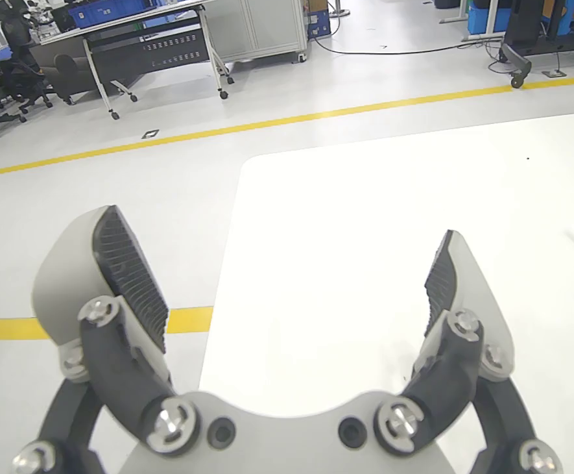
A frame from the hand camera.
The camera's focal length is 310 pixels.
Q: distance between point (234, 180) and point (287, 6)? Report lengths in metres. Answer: 1.90 meters
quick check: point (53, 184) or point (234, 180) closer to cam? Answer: point (234, 180)
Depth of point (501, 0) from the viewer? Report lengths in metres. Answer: 2.36 meters
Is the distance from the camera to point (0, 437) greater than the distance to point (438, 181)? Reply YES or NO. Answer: YES
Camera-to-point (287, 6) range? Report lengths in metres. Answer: 2.53 meters
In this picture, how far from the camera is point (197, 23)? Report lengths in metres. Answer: 2.38 meters
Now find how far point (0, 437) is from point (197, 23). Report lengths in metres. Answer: 2.77 meters
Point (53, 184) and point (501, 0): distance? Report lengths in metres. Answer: 3.81 meters
